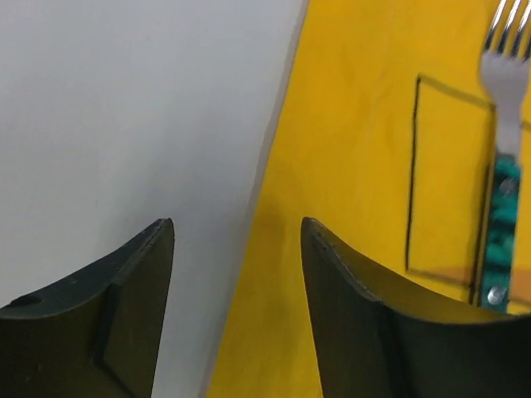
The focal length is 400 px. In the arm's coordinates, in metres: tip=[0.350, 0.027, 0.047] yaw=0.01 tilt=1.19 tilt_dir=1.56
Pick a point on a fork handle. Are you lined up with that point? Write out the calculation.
Fork handle: pixel (506, 173)
Spot straight below the gripper: (234, 239)
Gap right in the image ≈ 0.121 m
Gap up in the image ≈ 0.028 m
Image right, in the arm's axes = (cos(yaw), sin(yaw)) = (cos(0.01), sin(0.01)) = (1.000, 0.010)
Image up, in the arm's axes = (-sin(yaw), cos(yaw)) = (-0.010, 1.000)
Move = gap right × image right + gap up × image up = 0.121 × (1.000, 0.010) + 0.028 × (-0.010, 1.000) = (0.121, 0.029) m
New position = tip + move = (0.350, 0.027) + (0.121, 0.029) = (0.471, 0.056) m
Distance to move = √(0.121² + 0.029²) = 0.124 m
Lined up (within 0.02 m)? 0.124 ≥ 0.02, so no
